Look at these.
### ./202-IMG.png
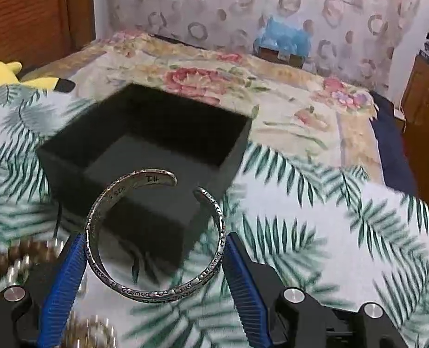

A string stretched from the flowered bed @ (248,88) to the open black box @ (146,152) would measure 898 mm.
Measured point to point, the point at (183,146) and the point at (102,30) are 2348 mm apart.
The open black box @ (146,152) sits 278 mm from the camera.
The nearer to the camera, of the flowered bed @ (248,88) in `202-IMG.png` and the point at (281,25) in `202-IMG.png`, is the flowered bed @ (248,88) in `202-IMG.png`.
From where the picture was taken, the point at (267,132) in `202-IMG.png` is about 867 mm away.
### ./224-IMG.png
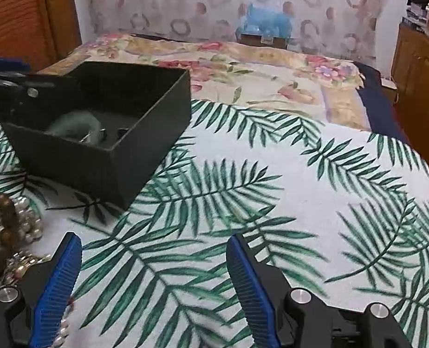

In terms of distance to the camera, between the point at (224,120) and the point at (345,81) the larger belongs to the point at (345,81).
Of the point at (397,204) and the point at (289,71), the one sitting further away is the point at (289,71).
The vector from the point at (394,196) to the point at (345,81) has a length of 1057 mm.
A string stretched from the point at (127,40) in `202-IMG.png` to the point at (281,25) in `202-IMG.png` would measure 1093 mm.
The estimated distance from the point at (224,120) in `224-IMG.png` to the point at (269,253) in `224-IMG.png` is 156 mm.
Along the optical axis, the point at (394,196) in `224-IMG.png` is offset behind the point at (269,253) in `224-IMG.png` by 38 mm.
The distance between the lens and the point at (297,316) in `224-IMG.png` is 75 mm.
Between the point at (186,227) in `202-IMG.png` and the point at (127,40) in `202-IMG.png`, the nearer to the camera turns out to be the point at (186,227) in `202-IMG.png`.
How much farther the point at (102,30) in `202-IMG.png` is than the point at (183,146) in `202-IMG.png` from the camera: 1810 mm.
